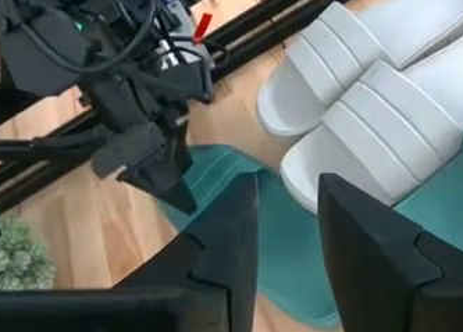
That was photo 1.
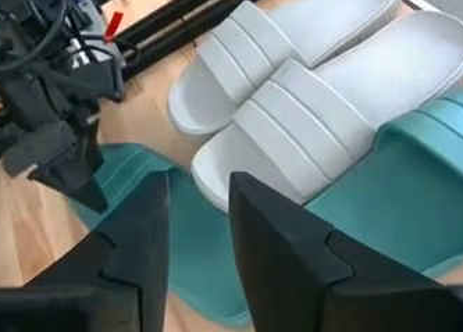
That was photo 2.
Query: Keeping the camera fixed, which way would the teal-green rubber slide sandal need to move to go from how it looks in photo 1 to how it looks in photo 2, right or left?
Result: Left
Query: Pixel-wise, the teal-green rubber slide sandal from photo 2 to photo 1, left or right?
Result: Right
